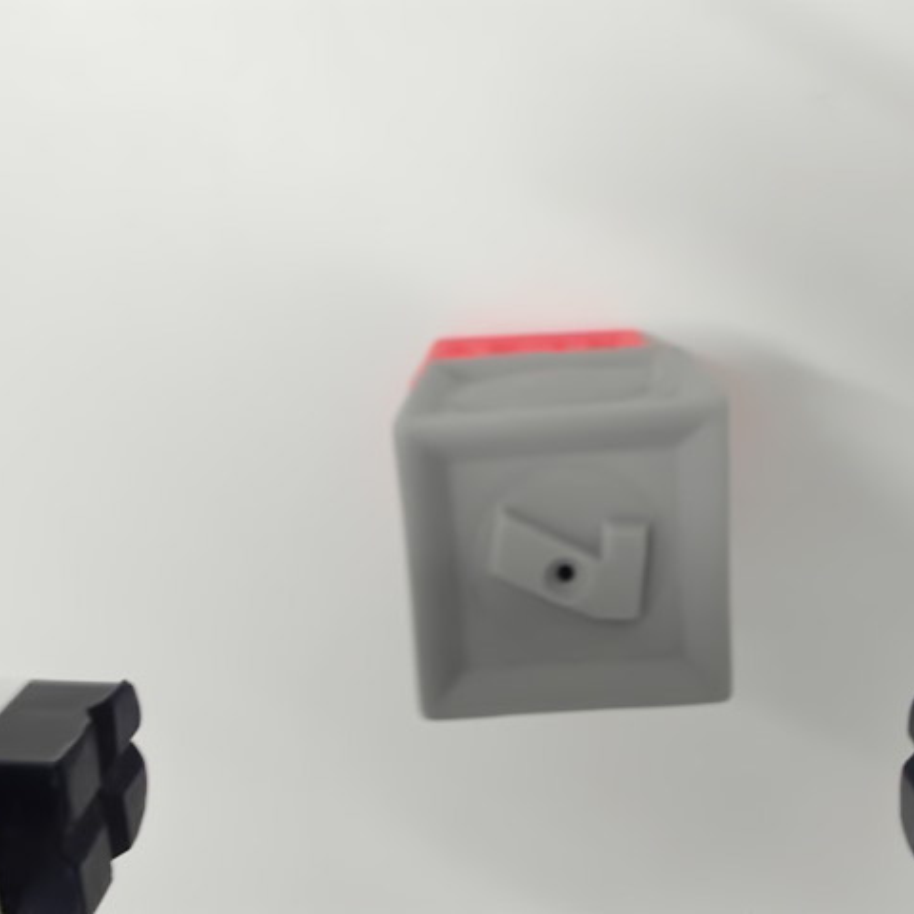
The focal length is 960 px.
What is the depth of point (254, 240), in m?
0.247
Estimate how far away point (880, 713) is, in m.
0.285
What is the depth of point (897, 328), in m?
0.253
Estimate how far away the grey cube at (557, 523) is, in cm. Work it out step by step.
Physical span ≈ 5.2 cm
Endpoints: (405, 533), (727, 513)
Span in the image = √((727 - 405)² + (533 - 513)²) = 323 px
Distance from the camera = focal length × physical span / span in the image = 960 × 5.2 / 323 = 15.5 cm
